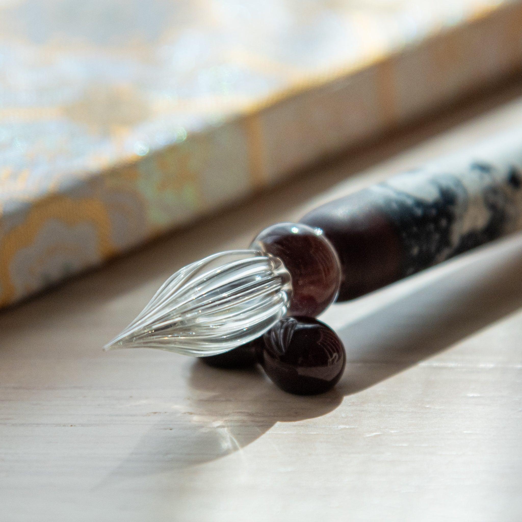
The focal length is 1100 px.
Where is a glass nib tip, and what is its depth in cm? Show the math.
Pixel: (211, 305)
Edge pixels: (103, 349), (288, 275)
Size in pixels = √((288 − 103)² + (349 − 275)²) = 199 px
True size ≈ 2.0 cm
Depth = focal length × true size / size in pixels = 1100 × 2.0 / 199 = 11.1 cm
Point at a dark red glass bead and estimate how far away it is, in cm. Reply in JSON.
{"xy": [303, 264], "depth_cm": 11.3}
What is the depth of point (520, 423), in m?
0.104
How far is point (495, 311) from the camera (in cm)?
12.8
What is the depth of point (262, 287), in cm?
11.0
